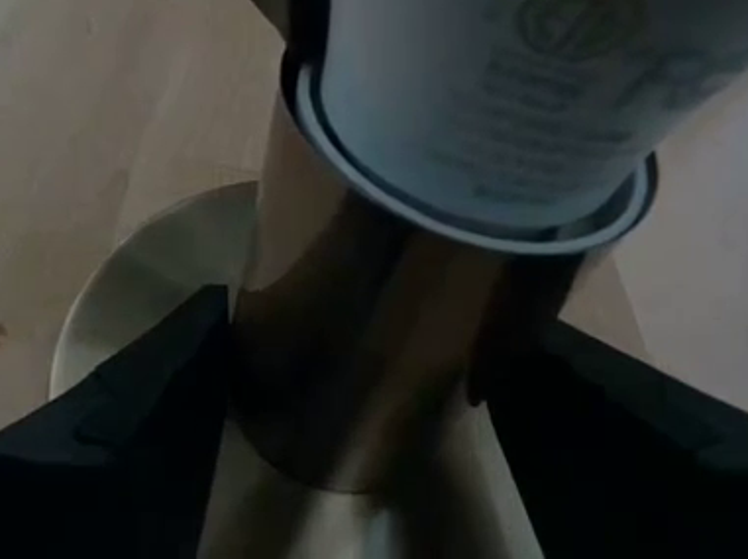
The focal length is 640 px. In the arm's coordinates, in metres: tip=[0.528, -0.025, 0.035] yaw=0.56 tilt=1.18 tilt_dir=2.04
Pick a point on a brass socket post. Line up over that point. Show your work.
Brass socket post: pixel (372, 342)
Spot straight below the gripper: (308, 422)
Offset right in the picture ≈ -0.005 m (as if seen from straight overhead; perspective puts the point's pixel right of the landing spot)
Offset up in the picture ≈ -0.022 m (as if seen from straight overhead; perspective puts the point's pixel above the landing spot)
Picture right, in the arm's axes = (cos(yaw), sin(yaw)) = (cos(0.56), sin(0.56)) = (0.847, 0.531)
Picture up, in the arm's axes = (-sin(yaw), cos(yaw)) = (-0.531, 0.847)
Move = offset right · picture right + offset up · picture up = -0.005 · (0.847, 0.531) + (-0.022) · (-0.531, 0.847) = (0.007, -0.021) m
New position = tip + move = (0.528, -0.025) + (0.007, -0.021) = (0.535, -0.046) m
Length of the move = √(0.007² + (-0.021)²) = 0.022 m
Lined up before moving (within 0.02 m)? 0.022 ≥ 0.02, so no
